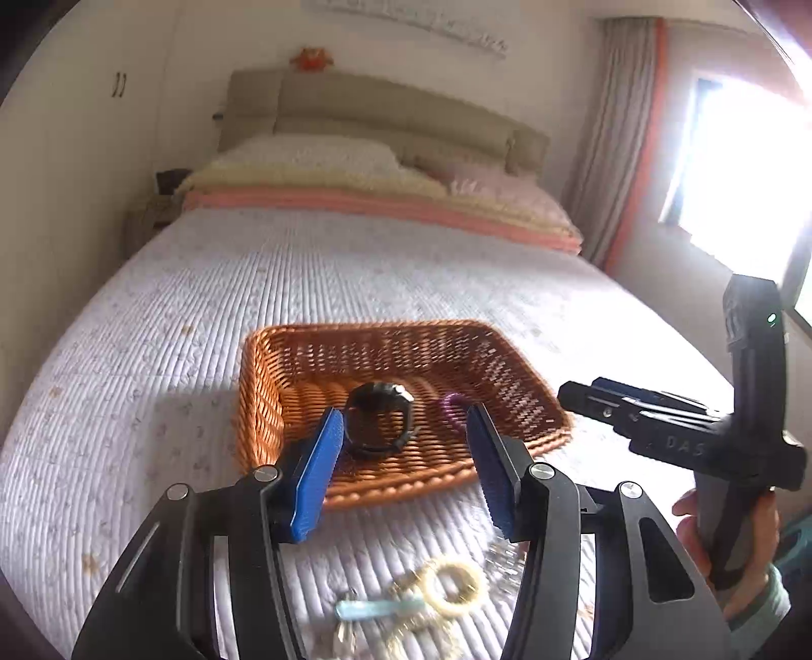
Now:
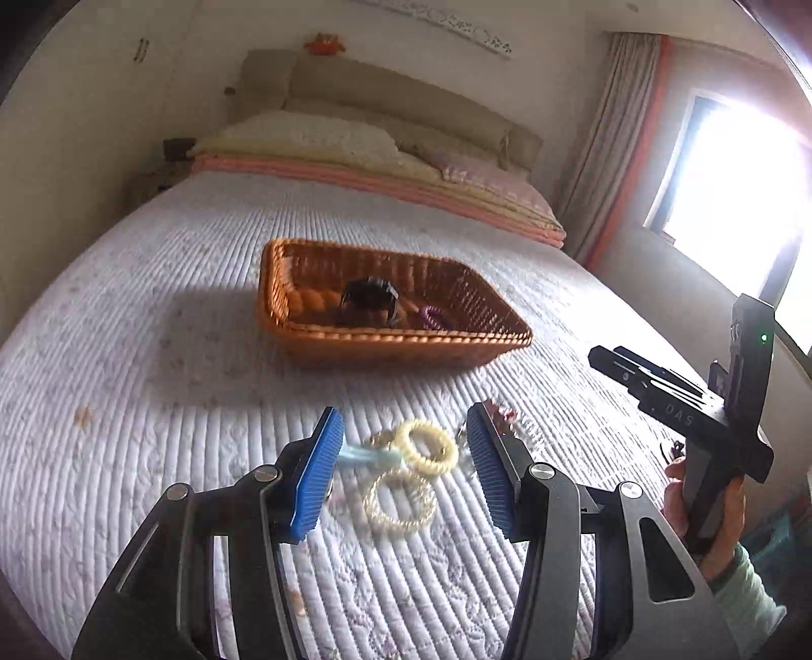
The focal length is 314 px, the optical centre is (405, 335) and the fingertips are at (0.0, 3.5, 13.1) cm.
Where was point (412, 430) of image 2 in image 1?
[438, 570]
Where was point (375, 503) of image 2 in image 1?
[400, 649]
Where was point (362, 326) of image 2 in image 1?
[371, 463]
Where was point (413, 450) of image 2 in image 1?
[439, 589]
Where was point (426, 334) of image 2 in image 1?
[449, 471]
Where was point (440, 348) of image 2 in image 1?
[468, 478]
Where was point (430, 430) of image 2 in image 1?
[458, 565]
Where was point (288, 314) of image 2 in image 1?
[283, 429]
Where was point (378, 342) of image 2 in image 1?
[392, 494]
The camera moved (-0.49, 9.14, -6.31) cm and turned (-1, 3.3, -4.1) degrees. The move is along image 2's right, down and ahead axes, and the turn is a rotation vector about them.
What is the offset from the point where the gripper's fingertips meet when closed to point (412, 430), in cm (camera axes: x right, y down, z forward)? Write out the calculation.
In image 1: (438, 570)
Lens distortion: too large to triangulate
Depth ≈ 25.0 cm
Right of the camera ≈ 0.6 cm
Down from the camera ≈ 7.8 cm
Offset = (right, down, depth) - fingertips = (0.6, 7.8, 25.0) - (0.0, 3.5, 13.1) = (0.6, 4.3, 11.9) cm
Between the fingers? no
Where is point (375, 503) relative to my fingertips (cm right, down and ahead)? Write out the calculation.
In image 1: (400, 649)
Lens distortion: too large to triangulate
Depth ≈ 19.4 cm
Right of the camera ≈ -2.1 cm
Down from the camera ≈ 11.6 cm
Offset = (right, down, depth) - fingertips = (-2.1, 11.6, 19.4) - (0.0, 3.5, 13.1) = (-2.1, 8.1, 6.3) cm
Between the fingers? no
